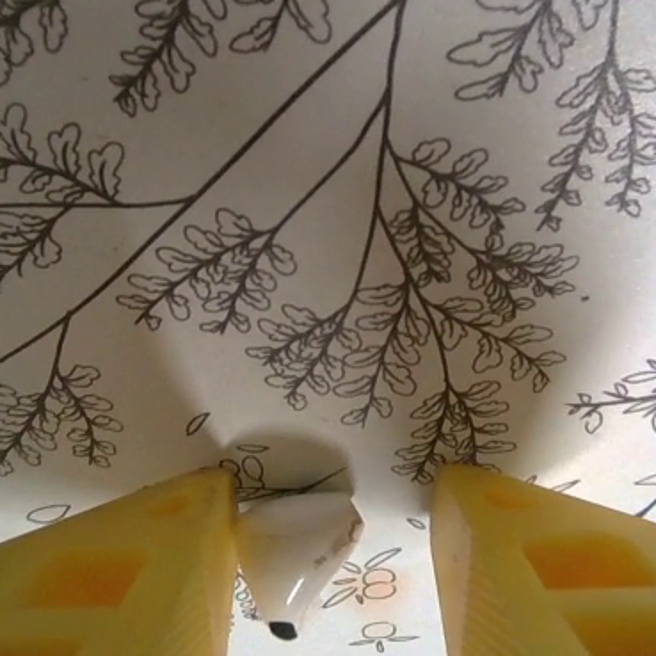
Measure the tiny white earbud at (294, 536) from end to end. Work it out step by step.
Physical span ~ 1.6 cm
Edges: (254, 599), (322, 493)
Span in the image = sqrt((322 - 254)**2 + (599 - 493)**2) = 126 px
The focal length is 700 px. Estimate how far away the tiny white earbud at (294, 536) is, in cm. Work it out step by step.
Distance = focal length * physical span / span in the image = 700 * 1.6 / 126 = 8.9 cm
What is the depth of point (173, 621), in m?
0.059
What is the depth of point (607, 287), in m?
0.073
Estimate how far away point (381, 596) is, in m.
0.108
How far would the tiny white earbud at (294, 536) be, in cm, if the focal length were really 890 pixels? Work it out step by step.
Distance = focal length * physical span / span in the image = 890 * 1.6 / 126 = 11.3 cm
